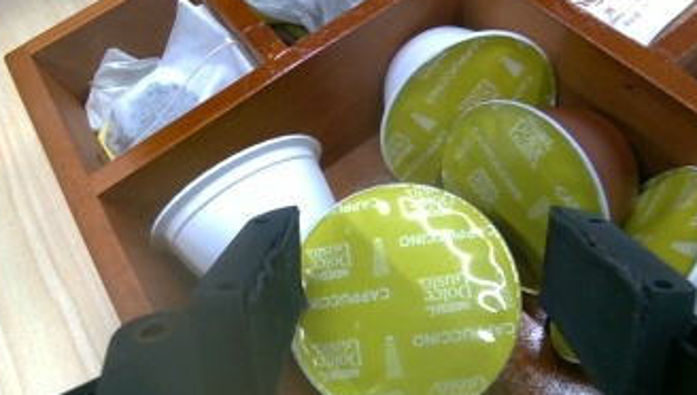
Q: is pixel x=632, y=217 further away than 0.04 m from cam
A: Yes.
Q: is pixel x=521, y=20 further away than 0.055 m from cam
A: Yes.
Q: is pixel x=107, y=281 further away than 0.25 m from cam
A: No.
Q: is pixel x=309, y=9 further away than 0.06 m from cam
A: Yes.
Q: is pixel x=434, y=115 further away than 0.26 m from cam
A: No.
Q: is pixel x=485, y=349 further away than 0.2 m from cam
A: No.
